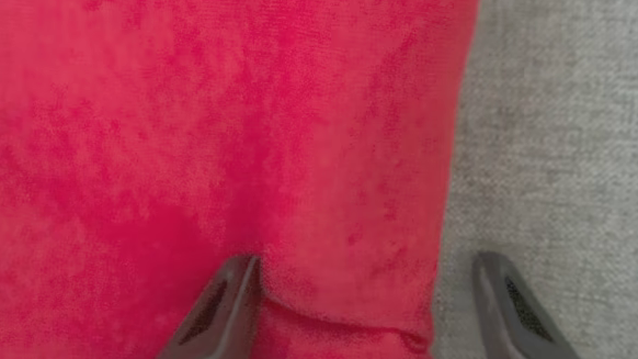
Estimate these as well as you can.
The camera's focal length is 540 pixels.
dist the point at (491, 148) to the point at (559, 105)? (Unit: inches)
About 0.7 inches.
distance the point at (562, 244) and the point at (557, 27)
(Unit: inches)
About 1.8 inches.
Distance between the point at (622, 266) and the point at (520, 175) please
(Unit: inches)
About 1.1 inches.
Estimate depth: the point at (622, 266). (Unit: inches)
About 4.2 inches.
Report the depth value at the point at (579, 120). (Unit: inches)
About 4.4 inches.
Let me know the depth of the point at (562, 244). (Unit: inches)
About 4.3 inches.
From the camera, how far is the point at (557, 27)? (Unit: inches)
About 4.5 inches.
